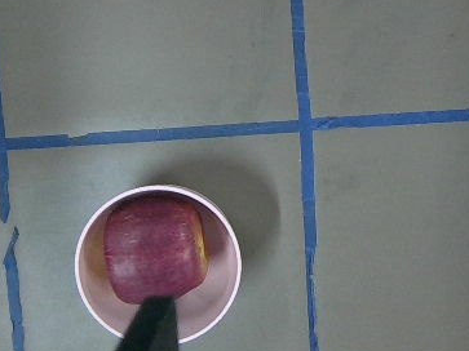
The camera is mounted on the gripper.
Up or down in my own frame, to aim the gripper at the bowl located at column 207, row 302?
Down.
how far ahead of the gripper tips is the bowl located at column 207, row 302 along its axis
303 mm.
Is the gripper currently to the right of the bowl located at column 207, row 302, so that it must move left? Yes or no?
Yes.
